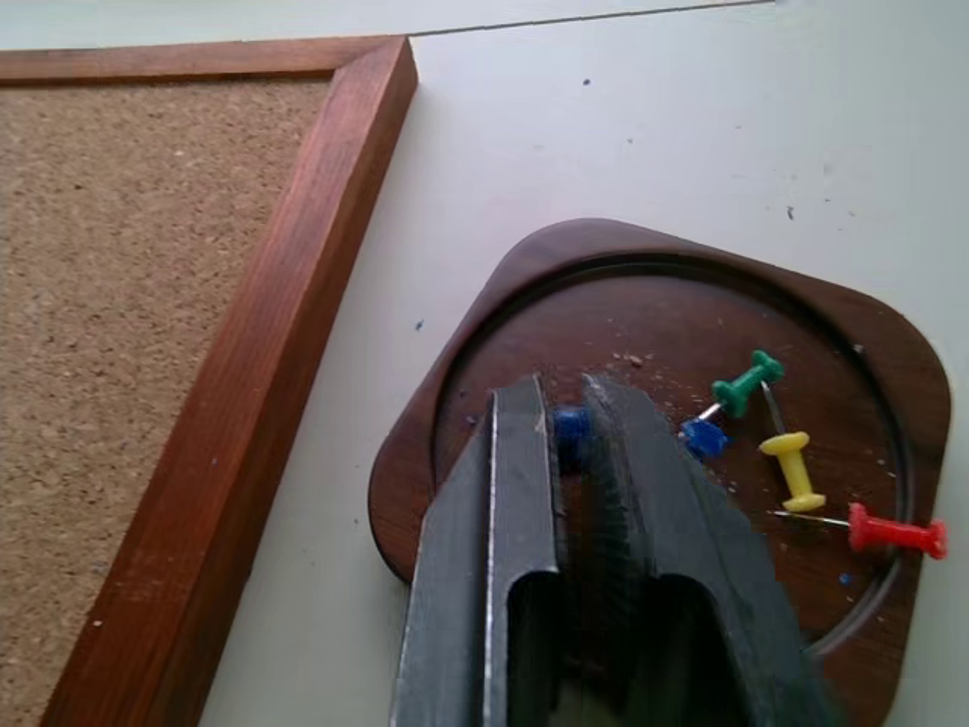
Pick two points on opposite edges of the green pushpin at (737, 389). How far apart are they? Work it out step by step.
Physical size ≈ 1.4 cm
Edge pixels: (720, 407), (769, 358)
Apparent size = √((769 - 720)² + (407 - 358)²) = 69 px
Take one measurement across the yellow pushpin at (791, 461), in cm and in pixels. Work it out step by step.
Physical size ≈ 2.4 cm
Edge pixels: (761, 387), (811, 509)
Apparent size = √((811 - 761)² + (509 - 387)²) = 132 px
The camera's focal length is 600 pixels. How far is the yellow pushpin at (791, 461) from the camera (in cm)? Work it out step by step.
Depth = focal length · physical size / apparent size = 600 · 2.4 / 132 = 10.9 cm
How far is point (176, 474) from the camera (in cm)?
11.3
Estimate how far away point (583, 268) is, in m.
0.129
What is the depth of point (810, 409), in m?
0.111
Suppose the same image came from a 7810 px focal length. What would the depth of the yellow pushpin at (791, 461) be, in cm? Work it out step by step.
Depth = focal length · physical size / apparent size = 7810 · 2.4 / 132 = 142.0 cm
